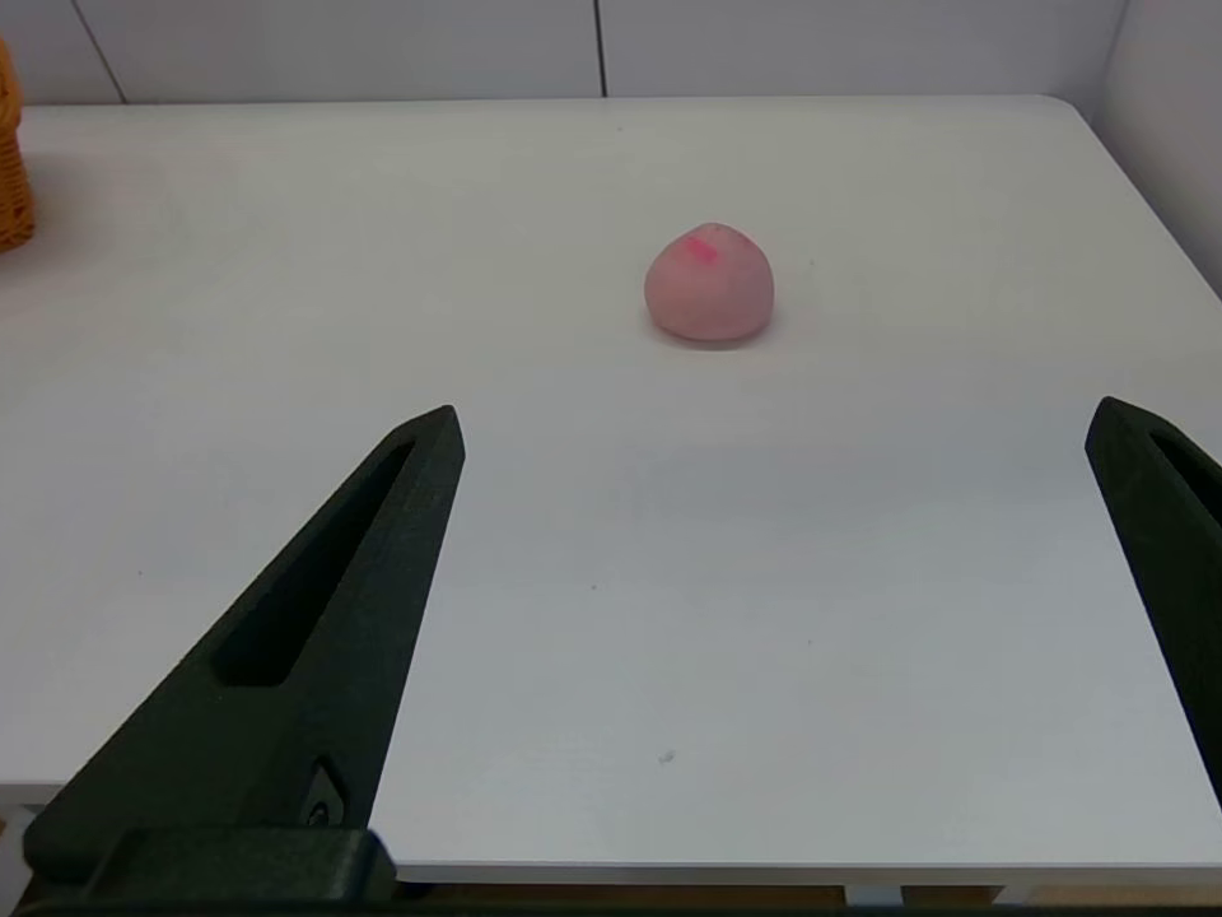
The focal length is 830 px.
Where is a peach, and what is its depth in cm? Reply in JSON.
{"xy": [709, 282], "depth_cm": 39.4}
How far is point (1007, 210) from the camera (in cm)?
51.6
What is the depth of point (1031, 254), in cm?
47.9
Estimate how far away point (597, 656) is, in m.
0.295
